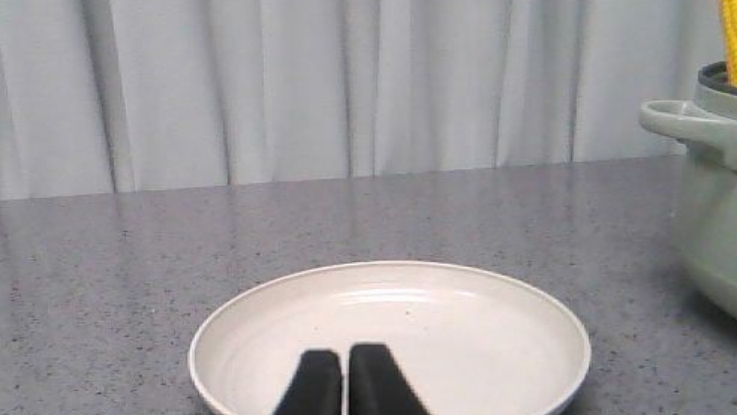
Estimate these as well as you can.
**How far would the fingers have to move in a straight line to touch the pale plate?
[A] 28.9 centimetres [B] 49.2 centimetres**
[A]

